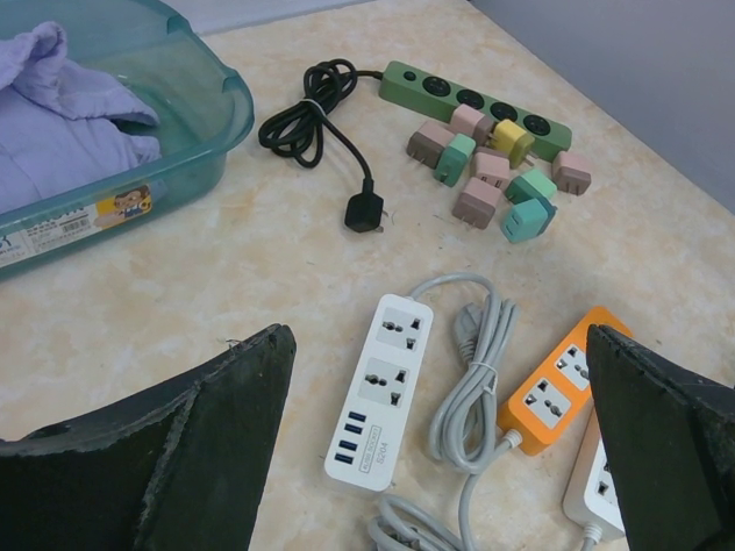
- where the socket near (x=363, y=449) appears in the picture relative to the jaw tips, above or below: below
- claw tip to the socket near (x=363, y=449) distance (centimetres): 23.8
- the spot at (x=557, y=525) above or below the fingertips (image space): below
